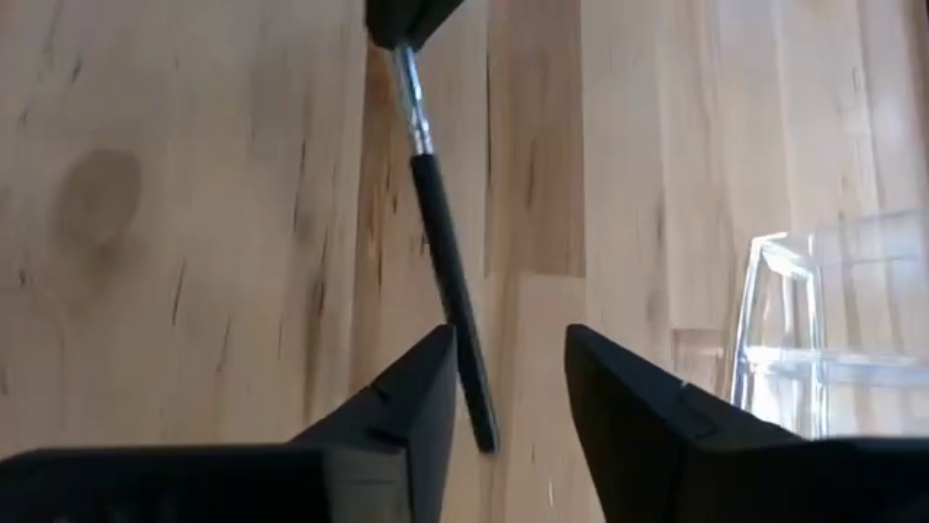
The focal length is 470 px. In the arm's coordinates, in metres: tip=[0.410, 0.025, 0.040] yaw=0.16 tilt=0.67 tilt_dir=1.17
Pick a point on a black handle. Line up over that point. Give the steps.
Black handle: at (443, 276)
Spot straight below the gripper: (448, 345)
Offset right in the image: about -0.011 m
Offset up in the image: about 0.017 m
Image right, in the arm's axes = (cos(yaw), sin(yaw)) = (cos(0.16), sin(0.16)) = (0.987, 0.159)
Image up, in the arm's axes = (-sin(yaw), cos(yaw)) = (-0.159, 0.987)
Move = offset right * image right + offset up * image up = -0.011 * (0.987, 0.159) + 0.017 * (-0.159, 0.987) = (-0.014, 0.015) m
Target = tip + move = (0.410, 0.025) + (-0.014, 0.015) = (0.396, 0.040) m
Length of the move = sqrt((-0.014)^2 + 0.015^2) = 0.021 m
Lined up to begin with (within 0.02 m)? 0.021 >= 0.02, so no
